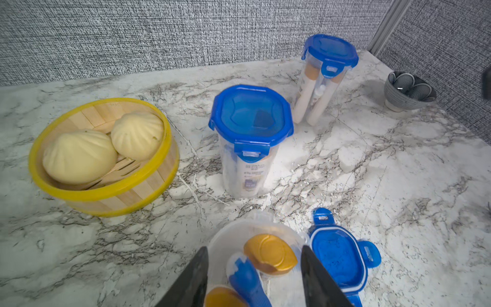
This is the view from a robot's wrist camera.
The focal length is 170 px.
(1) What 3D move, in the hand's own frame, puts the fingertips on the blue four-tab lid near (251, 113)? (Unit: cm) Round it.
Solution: 0 cm right, then 5 cm up, then 11 cm forward
